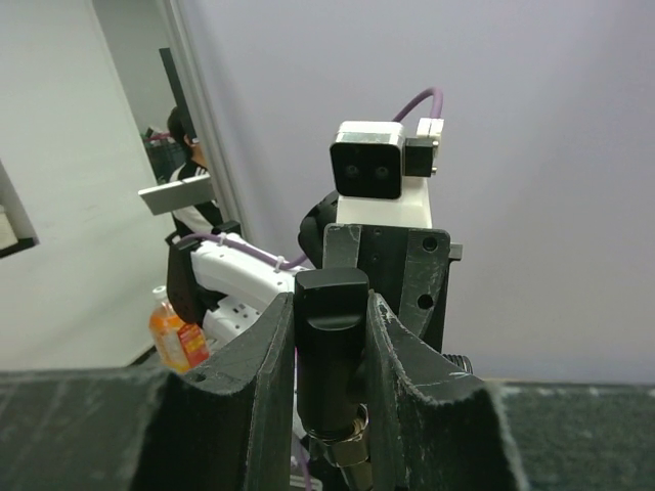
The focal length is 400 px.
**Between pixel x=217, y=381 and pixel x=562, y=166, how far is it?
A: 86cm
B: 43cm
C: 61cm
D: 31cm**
C

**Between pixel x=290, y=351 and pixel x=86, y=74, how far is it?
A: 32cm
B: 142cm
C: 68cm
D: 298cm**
D

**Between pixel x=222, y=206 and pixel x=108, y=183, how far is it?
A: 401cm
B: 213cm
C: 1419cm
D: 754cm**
B

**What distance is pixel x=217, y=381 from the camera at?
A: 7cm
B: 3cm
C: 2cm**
A

